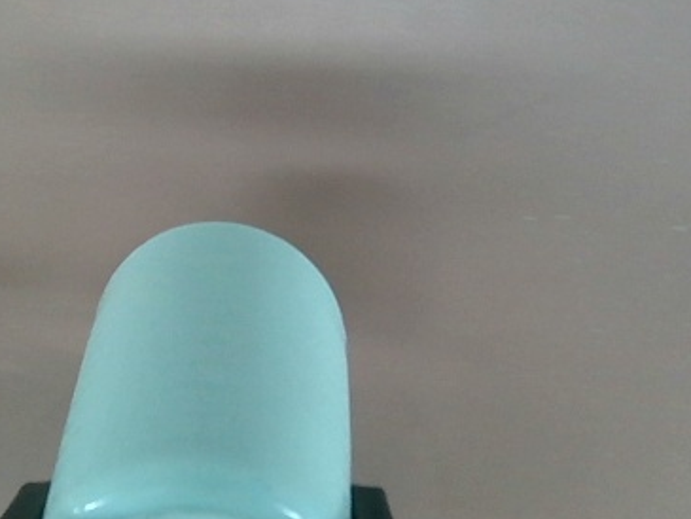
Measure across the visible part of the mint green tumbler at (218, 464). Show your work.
Actual span ≈ 5.7 cm
Edge pixels: (57, 464), (349, 464)
Span in the image = 349 − 57 = 292 px
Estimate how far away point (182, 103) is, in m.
0.38
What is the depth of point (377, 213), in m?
0.39
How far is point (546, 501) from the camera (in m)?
0.44
